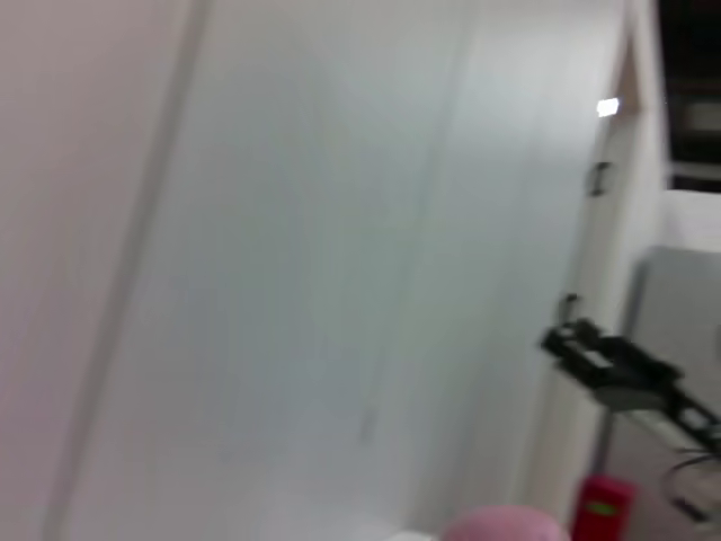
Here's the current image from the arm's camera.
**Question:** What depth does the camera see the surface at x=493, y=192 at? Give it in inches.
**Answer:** The surface at x=493, y=192 sits about 30.8 inches away.

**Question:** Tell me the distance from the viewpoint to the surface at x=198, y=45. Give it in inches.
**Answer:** 14.4 inches or so.

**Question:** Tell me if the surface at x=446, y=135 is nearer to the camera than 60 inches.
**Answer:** yes

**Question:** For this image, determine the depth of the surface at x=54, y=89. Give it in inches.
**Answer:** Approximately 11.8 inches.

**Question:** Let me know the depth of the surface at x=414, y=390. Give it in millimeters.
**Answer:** About 698 millimeters from the camera.

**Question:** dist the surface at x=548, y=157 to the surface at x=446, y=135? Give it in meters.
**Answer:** Looks like 0.332 meters.

